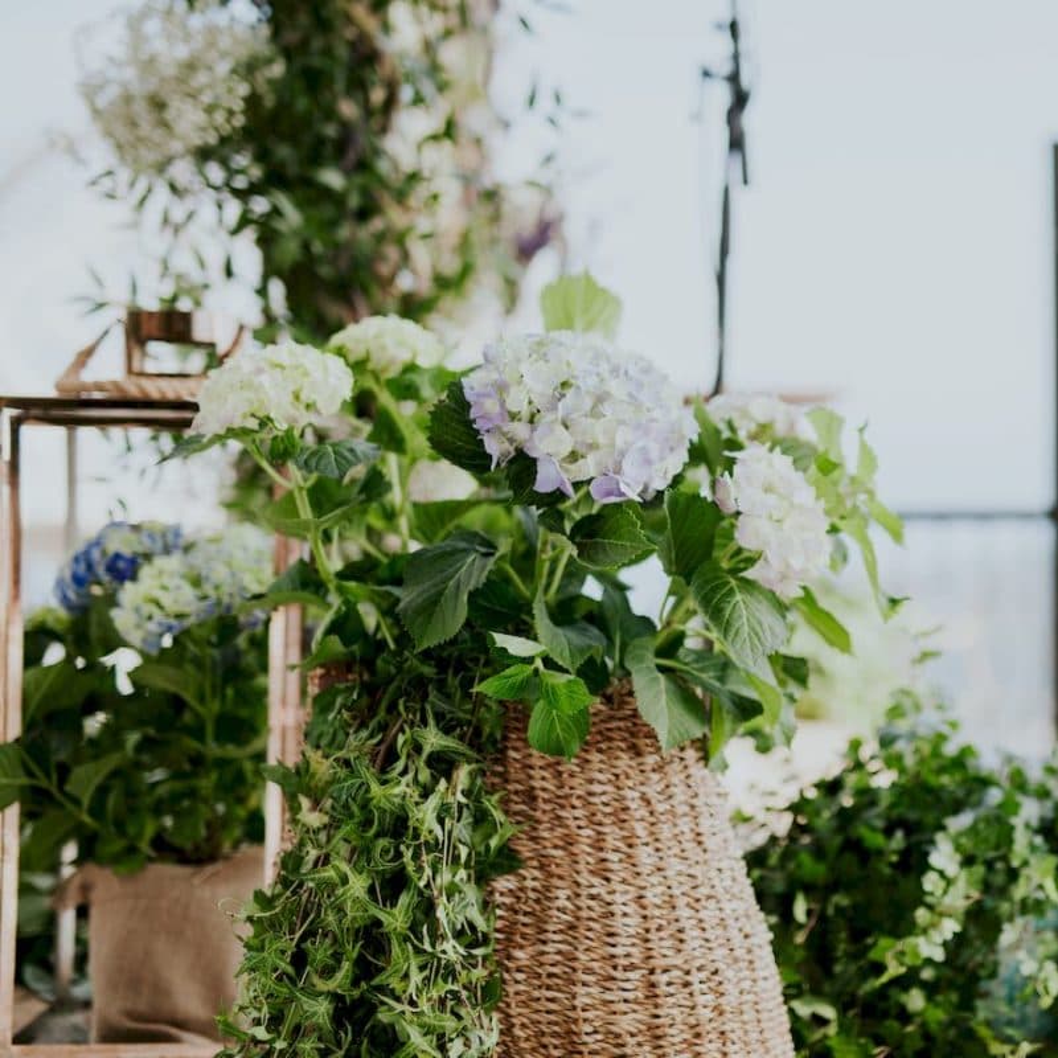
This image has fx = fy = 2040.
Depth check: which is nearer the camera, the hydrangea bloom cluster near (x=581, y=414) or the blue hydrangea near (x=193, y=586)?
The hydrangea bloom cluster

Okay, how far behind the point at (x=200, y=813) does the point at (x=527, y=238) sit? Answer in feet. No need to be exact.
2 feet

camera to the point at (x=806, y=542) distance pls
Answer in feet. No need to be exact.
5 feet

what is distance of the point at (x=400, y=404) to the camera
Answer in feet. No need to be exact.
6 feet

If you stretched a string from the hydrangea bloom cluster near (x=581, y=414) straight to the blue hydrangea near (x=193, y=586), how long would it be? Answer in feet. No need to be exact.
2 feet

